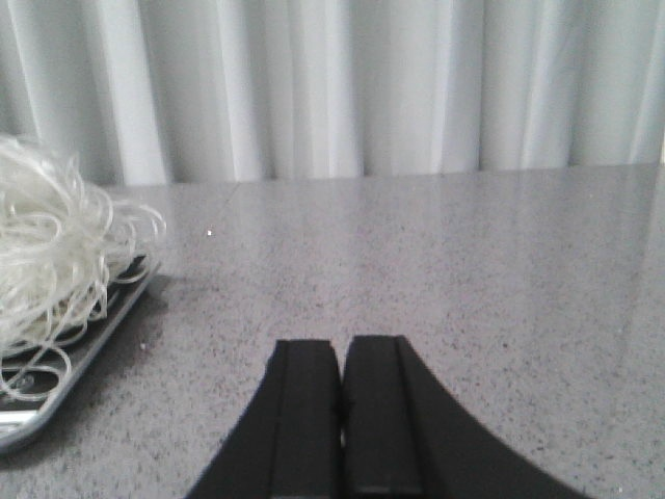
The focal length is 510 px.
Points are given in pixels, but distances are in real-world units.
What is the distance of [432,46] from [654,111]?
0.299 metres

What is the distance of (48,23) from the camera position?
0.637 metres

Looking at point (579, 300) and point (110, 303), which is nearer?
point (110, 303)

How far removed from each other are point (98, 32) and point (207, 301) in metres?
0.457

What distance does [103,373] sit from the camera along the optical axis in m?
0.298

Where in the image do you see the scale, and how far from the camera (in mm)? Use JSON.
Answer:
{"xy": [63, 359], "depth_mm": 274}

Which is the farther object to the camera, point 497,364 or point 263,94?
point 263,94

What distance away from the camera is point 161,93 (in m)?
0.664

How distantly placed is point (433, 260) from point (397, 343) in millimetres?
327

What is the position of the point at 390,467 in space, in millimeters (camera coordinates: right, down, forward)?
(9, 32, 72)

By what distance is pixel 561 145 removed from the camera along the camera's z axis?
0.684 m

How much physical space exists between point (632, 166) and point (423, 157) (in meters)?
0.268

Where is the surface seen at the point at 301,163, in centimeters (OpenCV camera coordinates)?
(-3.8, -10.2, 70.7)

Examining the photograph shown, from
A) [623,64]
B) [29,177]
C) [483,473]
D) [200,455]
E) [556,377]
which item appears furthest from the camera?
[623,64]

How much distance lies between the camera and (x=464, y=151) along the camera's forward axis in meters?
0.687

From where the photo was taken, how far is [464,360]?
11.53 inches

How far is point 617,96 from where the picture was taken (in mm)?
666

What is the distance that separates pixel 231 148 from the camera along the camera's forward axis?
2.282ft
